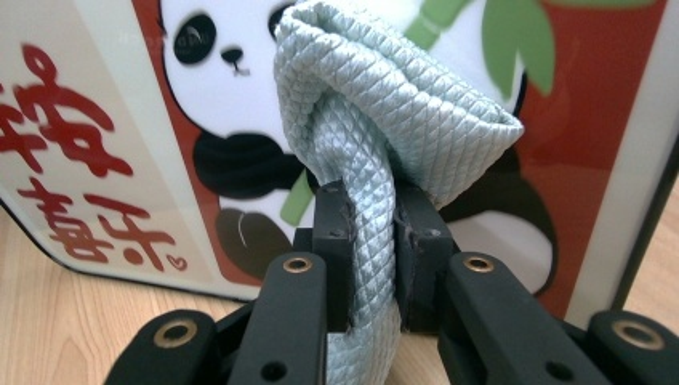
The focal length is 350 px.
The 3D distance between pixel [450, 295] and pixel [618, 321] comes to 2.7 centimeters.
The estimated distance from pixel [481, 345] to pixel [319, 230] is 3.7 centimeters.
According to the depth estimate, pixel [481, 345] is 5.5 centimeters from the camera.
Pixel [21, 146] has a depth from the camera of 16.2 centimeters.
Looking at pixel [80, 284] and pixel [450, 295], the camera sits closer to pixel [450, 295].
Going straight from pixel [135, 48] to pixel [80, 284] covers 18.2 centimeters.
